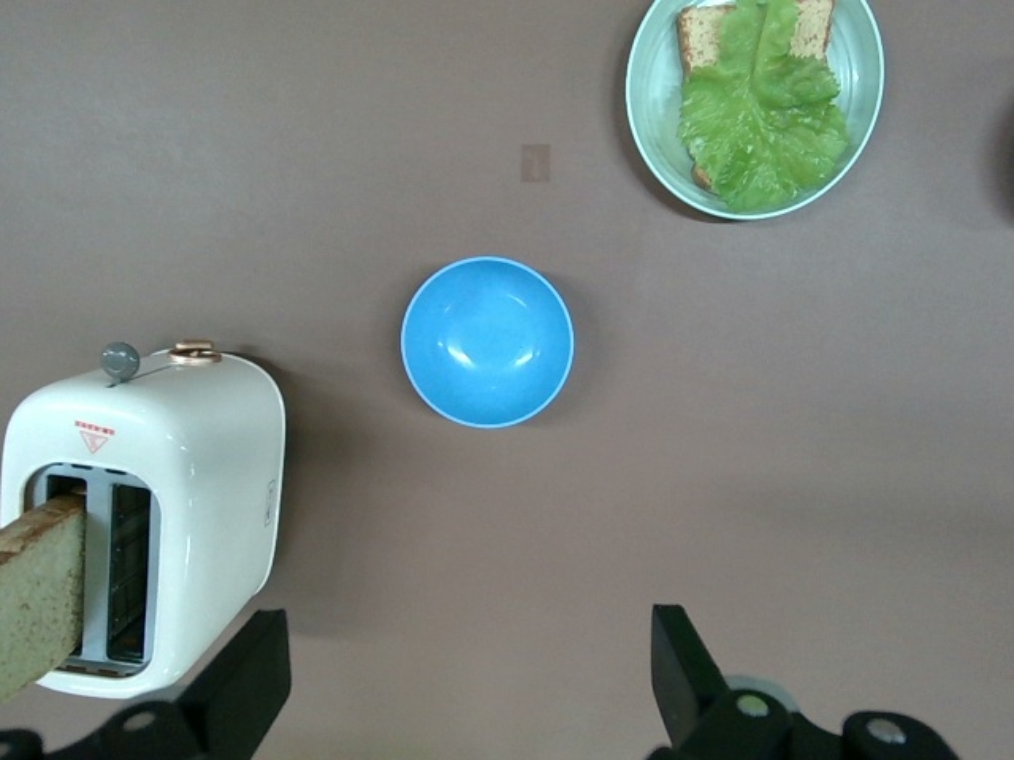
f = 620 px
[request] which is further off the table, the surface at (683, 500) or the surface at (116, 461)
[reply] The surface at (116, 461)
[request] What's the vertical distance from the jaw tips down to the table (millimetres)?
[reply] Roughly 382 mm
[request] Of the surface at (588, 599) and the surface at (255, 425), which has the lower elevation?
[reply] The surface at (588, 599)
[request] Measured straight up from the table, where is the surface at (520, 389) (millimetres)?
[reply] Roughly 30 mm
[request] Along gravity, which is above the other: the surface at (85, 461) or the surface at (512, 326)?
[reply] The surface at (85, 461)
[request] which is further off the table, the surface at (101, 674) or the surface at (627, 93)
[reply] The surface at (101, 674)
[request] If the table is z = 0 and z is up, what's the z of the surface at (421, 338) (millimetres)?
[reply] Roughly 38 mm
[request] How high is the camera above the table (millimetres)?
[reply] Roughly 530 mm
